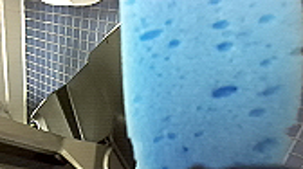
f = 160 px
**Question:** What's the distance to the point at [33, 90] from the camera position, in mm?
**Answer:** 1044 mm

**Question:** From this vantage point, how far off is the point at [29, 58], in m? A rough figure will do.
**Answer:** 0.99 m

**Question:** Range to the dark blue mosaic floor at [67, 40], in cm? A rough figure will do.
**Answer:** 82 cm

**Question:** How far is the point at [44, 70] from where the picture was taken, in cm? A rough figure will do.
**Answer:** 96 cm

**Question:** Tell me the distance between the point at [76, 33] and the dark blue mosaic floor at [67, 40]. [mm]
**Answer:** 77 mm

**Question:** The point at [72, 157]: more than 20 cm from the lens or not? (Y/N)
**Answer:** Y

